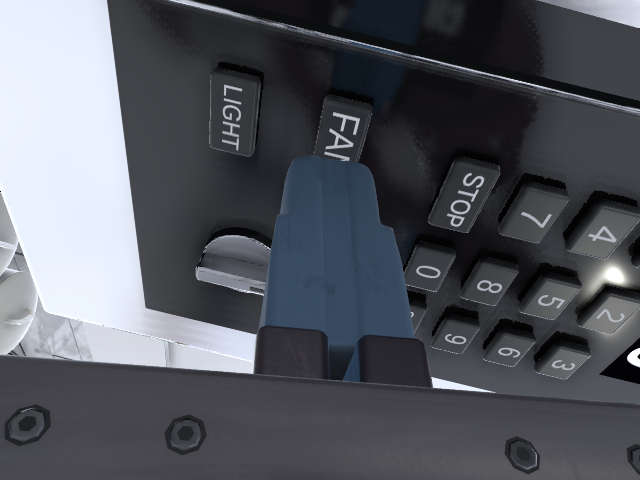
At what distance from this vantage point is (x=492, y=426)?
67mm

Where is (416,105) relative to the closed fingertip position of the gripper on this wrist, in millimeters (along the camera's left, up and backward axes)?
(-29, 34, -18)

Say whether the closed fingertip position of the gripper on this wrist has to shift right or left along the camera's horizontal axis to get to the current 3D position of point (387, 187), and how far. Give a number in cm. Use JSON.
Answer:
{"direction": "right", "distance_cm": 2.4}

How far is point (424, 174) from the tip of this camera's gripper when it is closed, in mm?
52

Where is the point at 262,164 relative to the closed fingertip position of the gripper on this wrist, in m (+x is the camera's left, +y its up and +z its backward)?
(0.020, 0.020, -0.043)

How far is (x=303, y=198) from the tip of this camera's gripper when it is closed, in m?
0.027

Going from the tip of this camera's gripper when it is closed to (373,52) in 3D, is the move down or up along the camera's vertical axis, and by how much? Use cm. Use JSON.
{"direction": "up", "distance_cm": 4.7}

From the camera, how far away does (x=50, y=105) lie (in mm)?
173

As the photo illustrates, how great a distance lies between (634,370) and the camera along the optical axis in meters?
0.217

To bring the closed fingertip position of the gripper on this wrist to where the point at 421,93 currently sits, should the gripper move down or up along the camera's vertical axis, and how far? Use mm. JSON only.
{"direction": "up", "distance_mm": 37}

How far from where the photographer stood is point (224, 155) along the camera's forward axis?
0.571ft

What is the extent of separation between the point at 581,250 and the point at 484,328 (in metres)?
0.059

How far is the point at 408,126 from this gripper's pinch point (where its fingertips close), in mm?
46

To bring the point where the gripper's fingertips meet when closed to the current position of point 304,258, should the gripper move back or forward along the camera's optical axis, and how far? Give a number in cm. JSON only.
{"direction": "back", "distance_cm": 3.9}

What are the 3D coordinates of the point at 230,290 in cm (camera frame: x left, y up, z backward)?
(4.1, -2.3, -22.5)

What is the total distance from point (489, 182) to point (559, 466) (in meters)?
0.107

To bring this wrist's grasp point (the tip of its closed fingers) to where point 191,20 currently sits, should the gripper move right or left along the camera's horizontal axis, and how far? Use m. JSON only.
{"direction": "left", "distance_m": 0.037}

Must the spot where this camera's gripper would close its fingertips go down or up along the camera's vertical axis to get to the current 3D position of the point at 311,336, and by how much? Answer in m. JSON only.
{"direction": "down", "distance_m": 0.022}

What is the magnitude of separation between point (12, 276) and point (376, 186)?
0.810 m

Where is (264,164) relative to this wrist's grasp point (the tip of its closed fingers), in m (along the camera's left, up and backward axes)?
(0.019, 0.020, -0.043)
